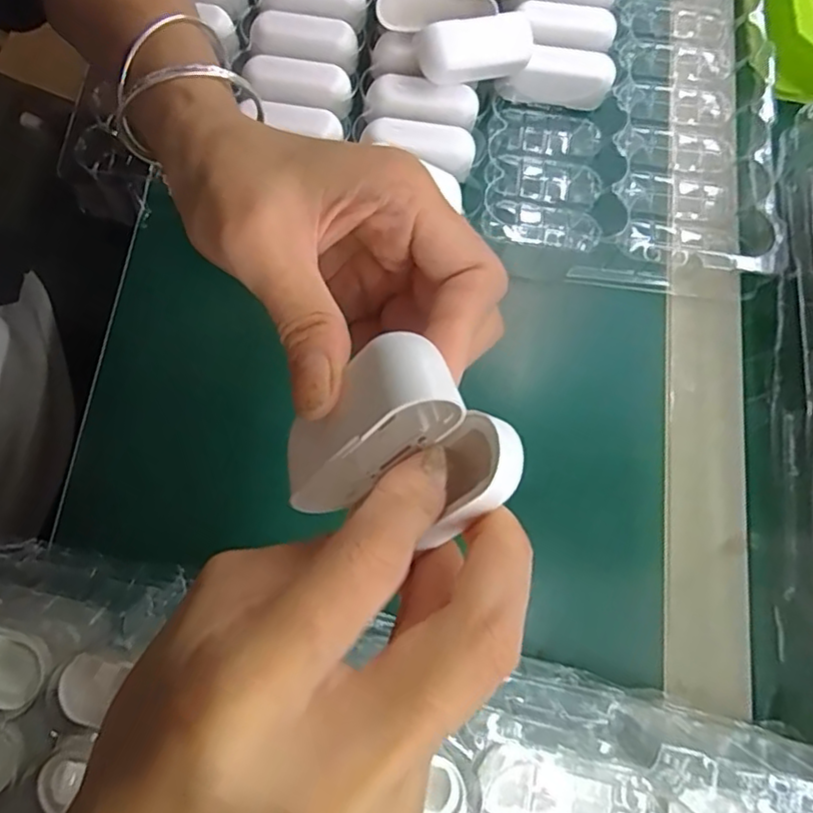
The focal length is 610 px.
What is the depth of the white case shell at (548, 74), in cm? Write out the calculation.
Endpoints: (497, 81), (608, 94)
Real span: about 6.6 cm
Span in the image = sqrt((608 - 497)^2 + (94 - 81)^2) = 112 px
Distance from the camera = focal length * real span / span in the image = 610 * 6.6 / 112 = 35.9 cm
